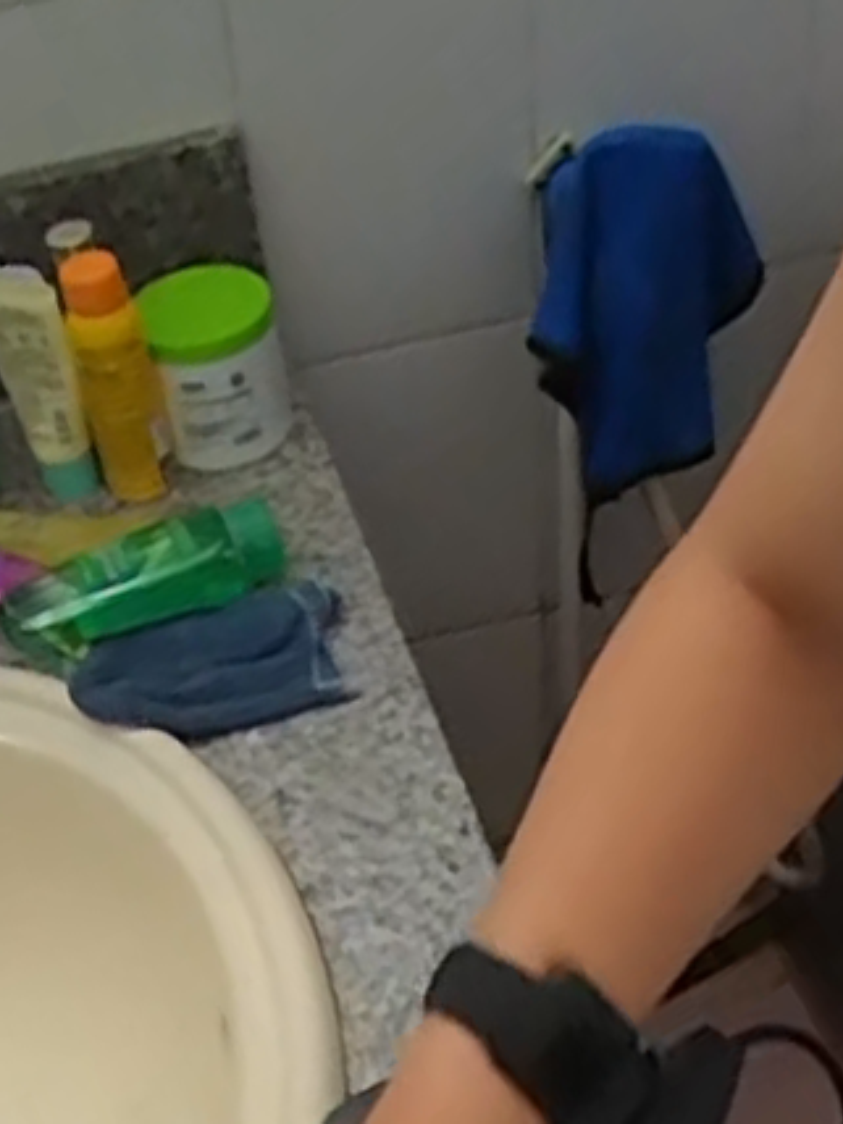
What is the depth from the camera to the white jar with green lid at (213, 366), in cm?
97.8
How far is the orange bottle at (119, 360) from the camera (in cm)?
94.4
